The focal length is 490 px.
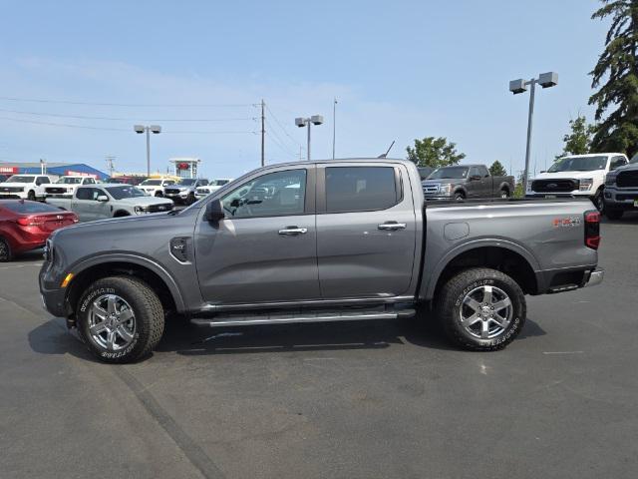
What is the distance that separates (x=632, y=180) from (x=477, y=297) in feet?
40.1

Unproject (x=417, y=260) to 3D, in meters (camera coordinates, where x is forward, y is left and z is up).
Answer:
(4.66, -0.94, -0.20)

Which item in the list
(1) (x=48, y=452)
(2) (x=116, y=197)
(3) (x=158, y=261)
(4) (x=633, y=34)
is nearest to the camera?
(1) (x=48, y=452)

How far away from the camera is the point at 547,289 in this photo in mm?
4848

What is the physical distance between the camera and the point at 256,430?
3.36 m

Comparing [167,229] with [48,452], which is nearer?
[48,452]

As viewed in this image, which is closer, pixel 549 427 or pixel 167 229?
pixel 549 427

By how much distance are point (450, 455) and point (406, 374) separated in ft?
4.13

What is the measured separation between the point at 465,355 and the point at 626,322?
230cm

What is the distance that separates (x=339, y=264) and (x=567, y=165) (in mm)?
15288

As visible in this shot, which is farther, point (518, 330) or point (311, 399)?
point (518, 330)

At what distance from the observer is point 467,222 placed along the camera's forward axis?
15.3 feet

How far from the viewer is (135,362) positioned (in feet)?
15.3

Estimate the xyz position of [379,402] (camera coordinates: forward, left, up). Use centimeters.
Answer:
(374, -46, -125)

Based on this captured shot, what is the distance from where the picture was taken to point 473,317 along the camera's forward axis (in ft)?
15.4

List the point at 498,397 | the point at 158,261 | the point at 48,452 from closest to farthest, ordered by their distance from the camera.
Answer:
the point at 48,452 → the point at 498,397 → the point at 158,261

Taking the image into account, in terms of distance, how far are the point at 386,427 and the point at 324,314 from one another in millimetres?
1455

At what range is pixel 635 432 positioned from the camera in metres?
3.22

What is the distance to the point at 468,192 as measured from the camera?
18484 millimetres

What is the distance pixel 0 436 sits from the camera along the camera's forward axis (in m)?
3.33

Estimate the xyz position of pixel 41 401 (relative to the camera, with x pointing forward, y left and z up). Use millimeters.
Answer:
(3869, 2198, -1282)

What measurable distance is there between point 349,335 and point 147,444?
262 centimetres

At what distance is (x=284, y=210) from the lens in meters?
4.68
